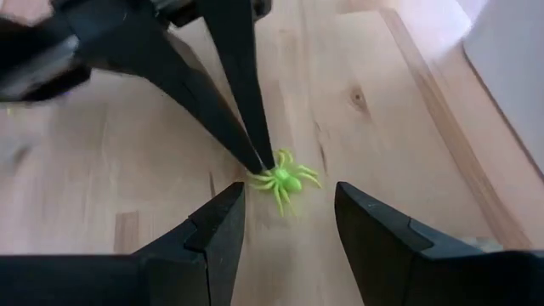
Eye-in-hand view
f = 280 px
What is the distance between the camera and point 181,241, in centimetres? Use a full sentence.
The distance from the camera to point 181,241 is 6.2 centimetres.

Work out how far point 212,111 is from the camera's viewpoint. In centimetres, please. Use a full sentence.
Measured from the camera, point 212,111 is 11.0 centimetres away.

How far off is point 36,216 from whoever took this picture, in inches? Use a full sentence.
Point 36,216 has a depth from the camera of 4.8 inches.

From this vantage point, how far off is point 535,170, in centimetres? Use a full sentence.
From the lens, point 535,170 is about 13.3 centimetres away.

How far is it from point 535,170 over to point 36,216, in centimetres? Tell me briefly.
Straight-line distance, point 535,170 to point 36,216: 23.6 centimetres.

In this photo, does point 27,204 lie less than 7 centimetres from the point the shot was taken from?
no

